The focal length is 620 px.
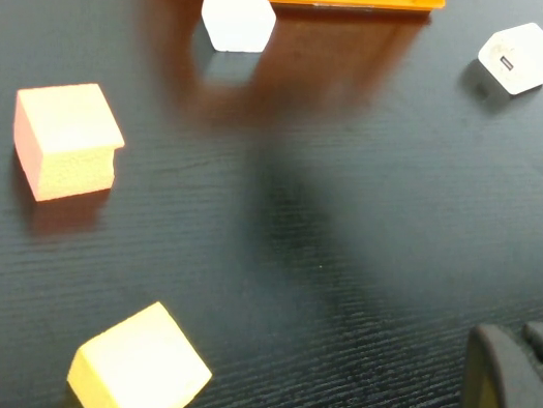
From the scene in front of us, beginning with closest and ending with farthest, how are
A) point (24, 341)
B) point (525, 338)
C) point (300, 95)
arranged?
point (525, 338)
point (24, 341)
point (300, 95)

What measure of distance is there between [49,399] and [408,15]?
41.4cm

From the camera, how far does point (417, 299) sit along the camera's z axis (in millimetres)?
348

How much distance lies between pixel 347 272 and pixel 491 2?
0.378 metres

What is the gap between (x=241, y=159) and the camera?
1.184ft

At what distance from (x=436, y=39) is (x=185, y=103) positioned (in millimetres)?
249

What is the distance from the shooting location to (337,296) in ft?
1.080

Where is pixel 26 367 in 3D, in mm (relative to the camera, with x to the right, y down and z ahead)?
(-99, 66, 252)

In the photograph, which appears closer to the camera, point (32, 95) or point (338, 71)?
point (32, 95)

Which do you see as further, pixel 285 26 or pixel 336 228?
pixel 285 26

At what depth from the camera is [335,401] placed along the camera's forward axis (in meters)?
0.294

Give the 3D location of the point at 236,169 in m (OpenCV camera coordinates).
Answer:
(-0.020, -0.020, 0.356)

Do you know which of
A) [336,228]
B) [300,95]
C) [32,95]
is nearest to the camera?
[32,95]

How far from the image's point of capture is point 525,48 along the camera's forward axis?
0.497 m

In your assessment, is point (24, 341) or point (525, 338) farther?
point (24, 341)

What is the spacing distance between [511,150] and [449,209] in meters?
0.100

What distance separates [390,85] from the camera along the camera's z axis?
1.502ft

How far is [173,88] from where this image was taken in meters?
0.375

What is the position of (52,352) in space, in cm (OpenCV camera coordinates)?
(-9.1, 6.2, 25.9)

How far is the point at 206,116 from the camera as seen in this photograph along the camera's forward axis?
14.59 inches

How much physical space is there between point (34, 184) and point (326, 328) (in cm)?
15.7

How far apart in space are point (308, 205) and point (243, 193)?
40 mm

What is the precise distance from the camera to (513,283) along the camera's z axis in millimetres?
385
